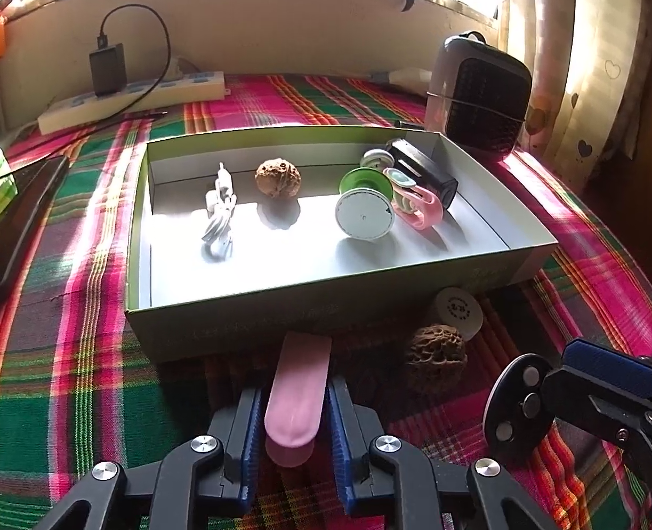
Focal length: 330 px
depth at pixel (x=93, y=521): 3.8 centimeters.
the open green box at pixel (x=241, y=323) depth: 11.8 centimeters.
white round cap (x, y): (x=456, y=305)
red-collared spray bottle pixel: Not in this picture.
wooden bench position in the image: Not in frame.
